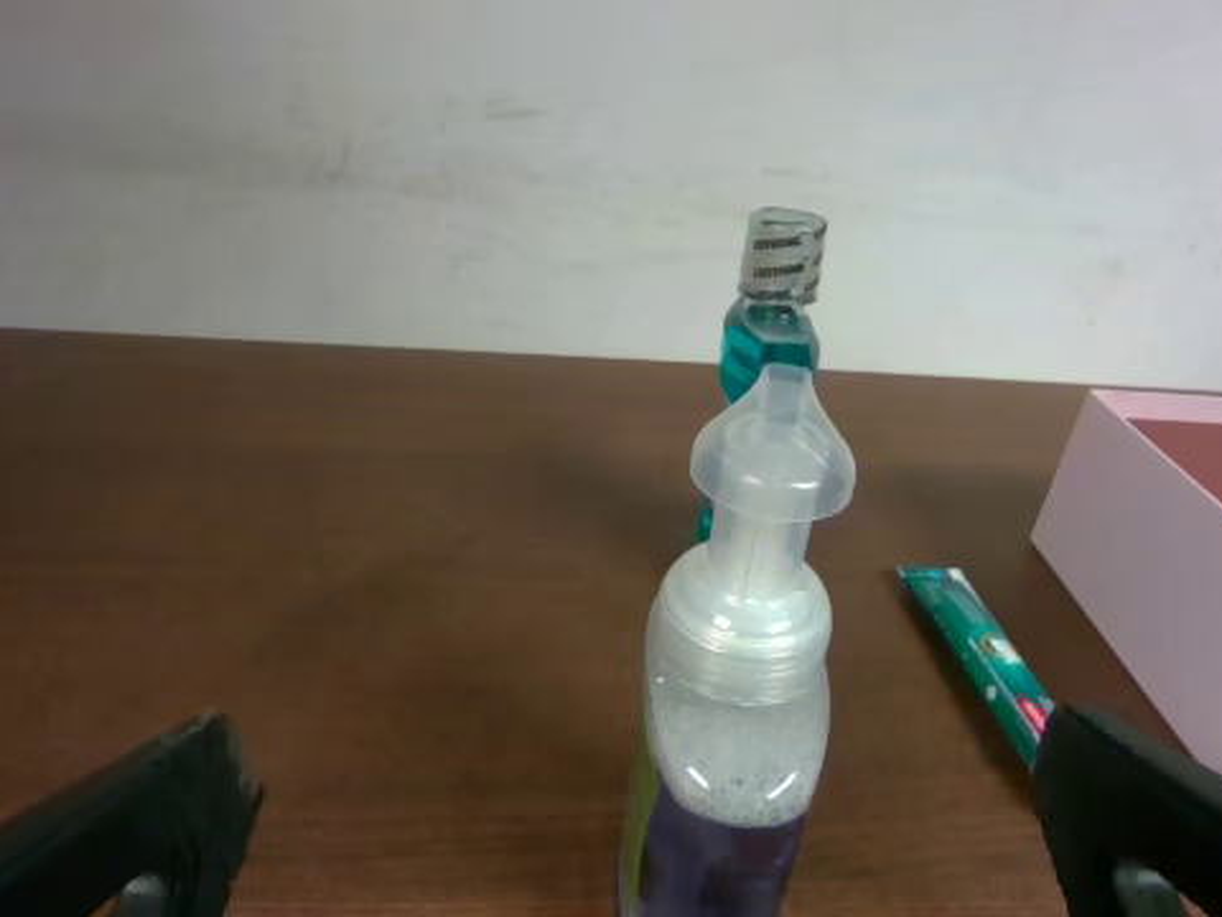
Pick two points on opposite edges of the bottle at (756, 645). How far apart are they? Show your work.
True size ≈ 4.2 cm
Endpoints: (647, 633), (824, 654)
Size in pixels = √((824 - 647)² + (654 - 633)²) = 178 px
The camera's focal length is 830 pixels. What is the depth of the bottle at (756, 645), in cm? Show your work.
Distance = focal length · true size / size in pixels = 830 · 4.2 / 178 = 19.6 cm
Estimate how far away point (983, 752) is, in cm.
32.5
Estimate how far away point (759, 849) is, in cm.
18.9
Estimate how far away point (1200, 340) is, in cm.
65.7
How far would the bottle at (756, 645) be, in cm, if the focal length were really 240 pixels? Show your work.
Distance = focal length · true size / size in pixels = 240 · 4.2 / 178 = 5.7 cm
